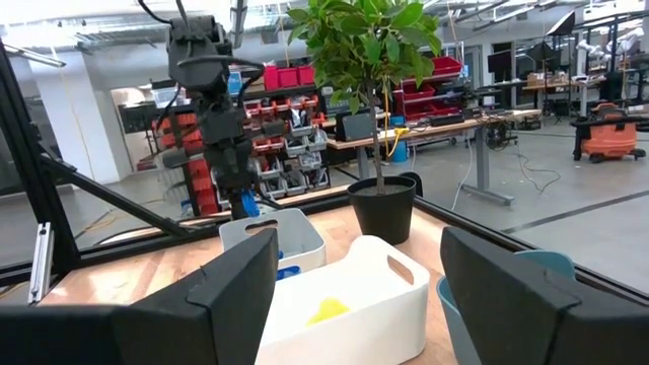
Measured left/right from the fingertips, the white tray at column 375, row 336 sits 3.4 centimetres right.
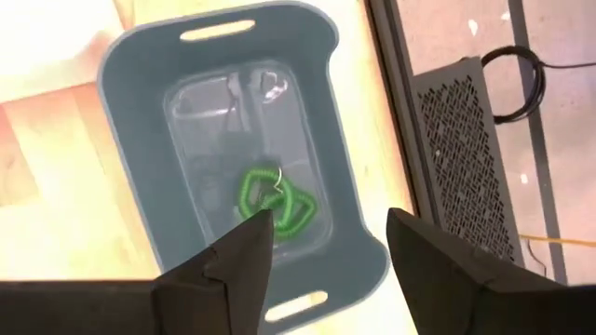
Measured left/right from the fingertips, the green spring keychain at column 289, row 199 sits 1.9 centimetres left.
